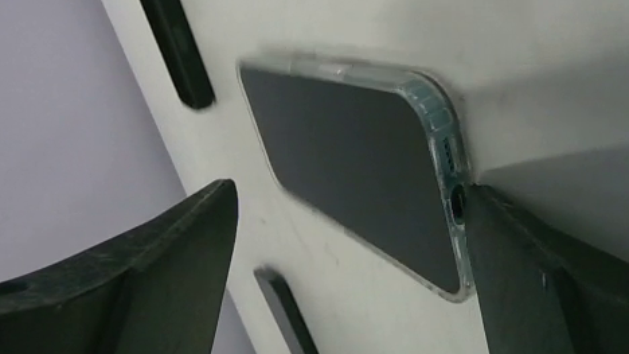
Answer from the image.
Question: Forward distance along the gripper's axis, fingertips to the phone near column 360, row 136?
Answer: About 3.2 cm.

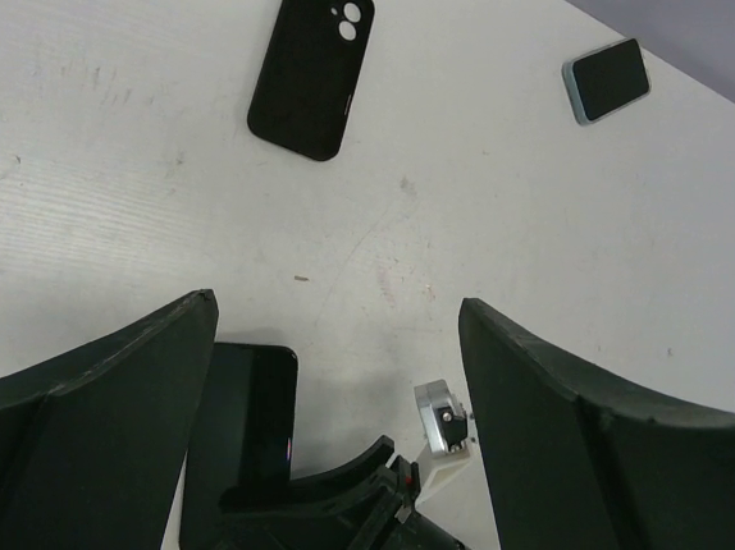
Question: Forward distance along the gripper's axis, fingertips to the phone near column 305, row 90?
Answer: About 26.6 cm.

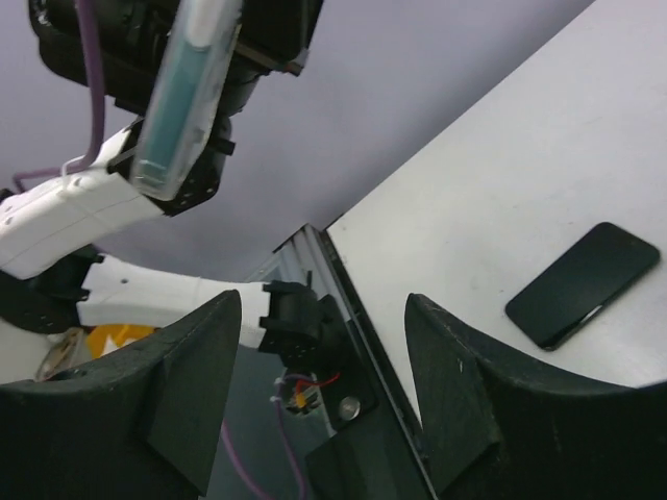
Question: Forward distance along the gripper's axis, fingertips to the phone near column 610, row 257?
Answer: About 17.8 cm.

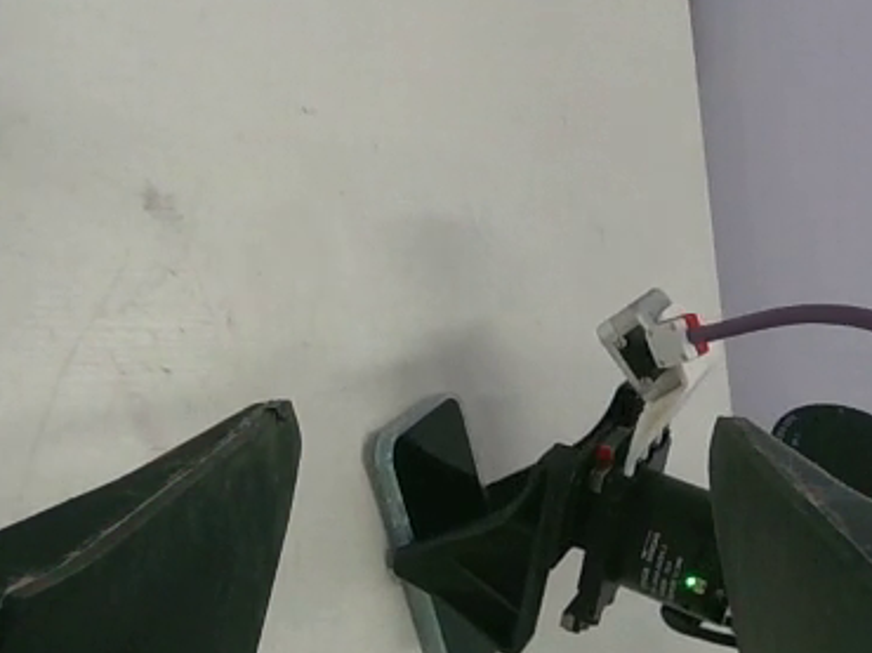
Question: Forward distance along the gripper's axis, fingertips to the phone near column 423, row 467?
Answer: About 16.4 cm.

